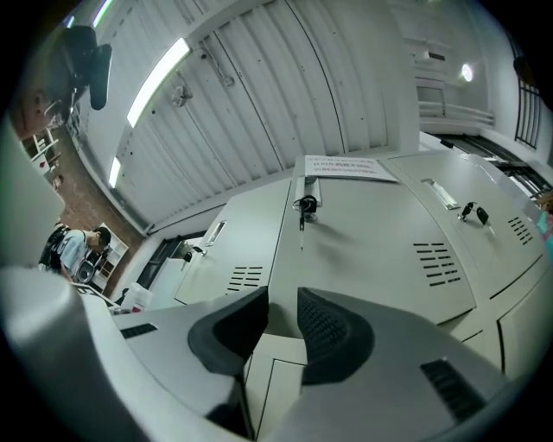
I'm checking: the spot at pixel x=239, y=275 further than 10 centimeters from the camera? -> Yes.
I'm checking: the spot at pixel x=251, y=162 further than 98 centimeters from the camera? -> Yes.
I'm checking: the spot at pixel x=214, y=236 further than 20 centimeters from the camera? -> Yes.
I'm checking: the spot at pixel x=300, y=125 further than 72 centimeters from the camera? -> Yes.
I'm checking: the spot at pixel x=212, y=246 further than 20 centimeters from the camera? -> Yes.
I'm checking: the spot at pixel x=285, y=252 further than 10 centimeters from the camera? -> Yes.
